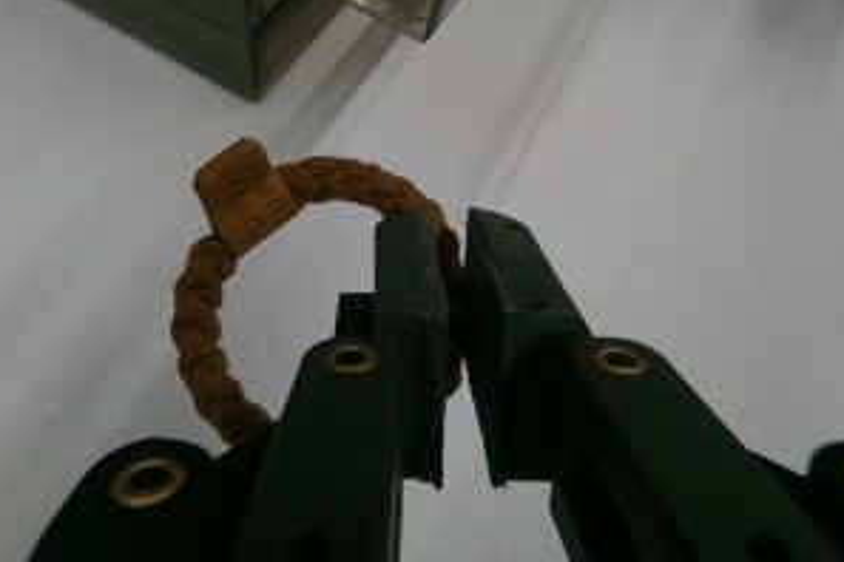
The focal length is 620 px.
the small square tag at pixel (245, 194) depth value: 4 inches
